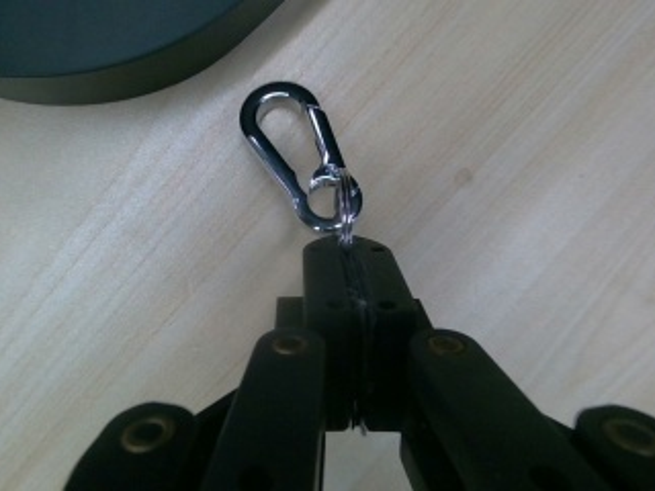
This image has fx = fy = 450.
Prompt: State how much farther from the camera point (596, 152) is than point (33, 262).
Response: 0.030 meters

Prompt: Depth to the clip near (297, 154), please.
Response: 0.134 meters

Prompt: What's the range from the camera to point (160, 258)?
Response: 0.130 meters

